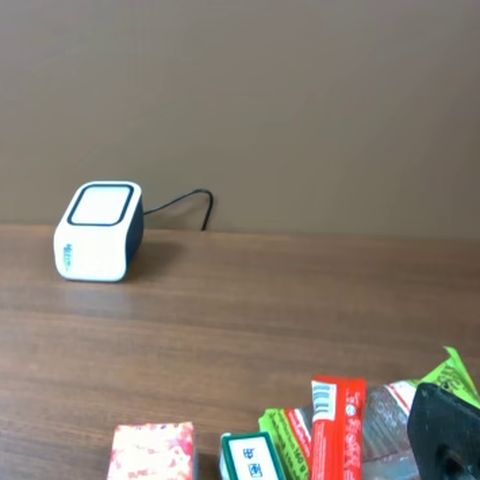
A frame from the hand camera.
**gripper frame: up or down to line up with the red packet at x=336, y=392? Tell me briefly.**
It's down in the gripper's frame.

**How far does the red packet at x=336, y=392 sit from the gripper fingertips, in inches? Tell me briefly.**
It's 8.2 inches.

